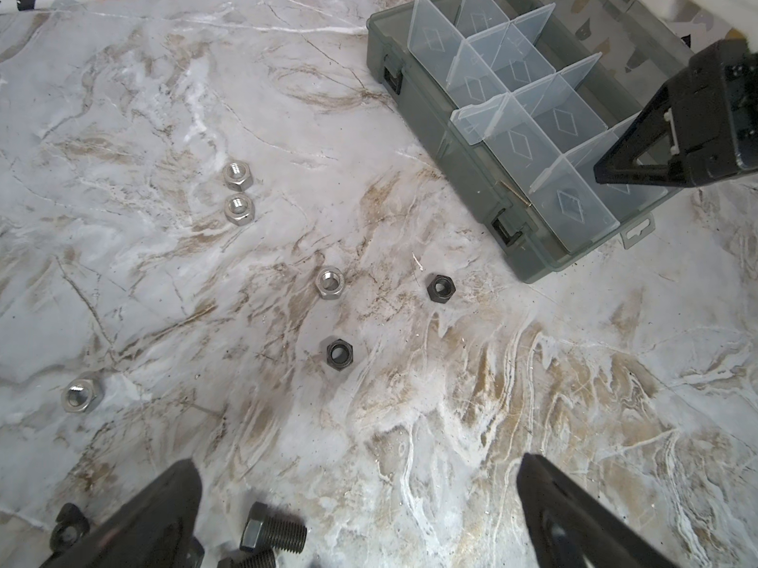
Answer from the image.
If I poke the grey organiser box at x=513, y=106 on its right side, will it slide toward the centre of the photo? yes
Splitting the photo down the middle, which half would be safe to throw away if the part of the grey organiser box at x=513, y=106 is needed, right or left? left
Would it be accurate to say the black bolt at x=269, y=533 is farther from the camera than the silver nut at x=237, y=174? no
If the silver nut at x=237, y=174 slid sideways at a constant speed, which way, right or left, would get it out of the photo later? right
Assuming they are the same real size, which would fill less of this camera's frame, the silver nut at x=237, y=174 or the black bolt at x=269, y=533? the silver nut
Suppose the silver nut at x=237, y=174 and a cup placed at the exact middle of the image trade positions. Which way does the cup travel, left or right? left
